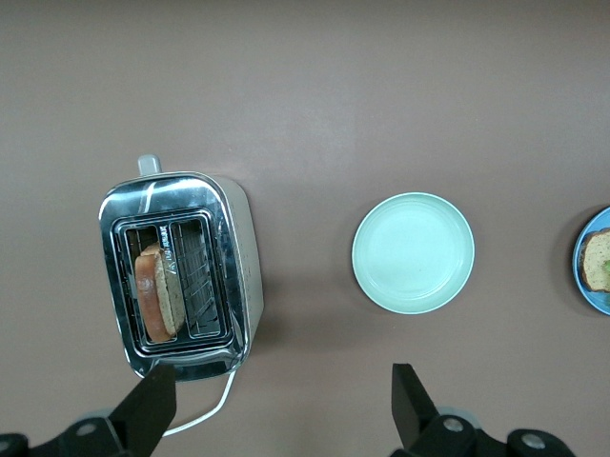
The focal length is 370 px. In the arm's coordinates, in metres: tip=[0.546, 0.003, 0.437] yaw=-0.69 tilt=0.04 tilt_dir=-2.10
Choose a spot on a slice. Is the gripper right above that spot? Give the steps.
Slice: at (157, 285)
Going straight down, the gripper lands at: (299, 234)
Gap right in the picture ≈ -0.149 m
Gap up in the picture ≈ -0.021 m
Picture right, in the arm's axes = (cos(yaw), sin(yaw)) = (cos(-0.69), sin(-0.69)) = (0.771, -0.637)
Picture up, in the arm's axes = (-sin(yaw), cos(yaw)) = (0.637, 0.771)
Move = gap right × picture right + gap up × picture up = -0.149 × (0.771, -0.637) + (-0.021) × (0.637, 0.771) = (-0.128, 0.079) m
Target = tip + move = (0.546, 0.003) + (-0.128, 0.079) = (0.418, 0.082) m
Length of the move = √((-0.128)² + 0.079²) = 0.150 m
Lined up (within 0.02 m)? 0.150 ≥ 0.02, so no
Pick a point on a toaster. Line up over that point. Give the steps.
Toaster: at (193, 213)
Going straight down, the gripper lands at: (299, 234)
Gap right in the picture ≈ -0.116 m
Gap up in the picture ≈ 0.052 m
Picture right, in the arm's axes = (cos(yaw), sin(yaw)) = (cos(-0.69), sin(-0.69)) = (0.771, -0.637)
Picture up, in the arm's axes = (-sin(yaw), cos(yaw)) = (0.637, 0.771)
Move = gap right × picture right + gap up × picture up = -0.116 × (0.771, -0.637) + 0.052 × (0.637, 0.771) = (-0.056, 0.114) m
Target = tip + move = (0.546, 0.003) + (-0.056, 0.114) = (0.490, 0.117) m
Length of the move = √((-0.056)² + 0.114²) = 0.127 m
Lined up already (within 0.02 m)? 0.127 ≥ 0.02, so no
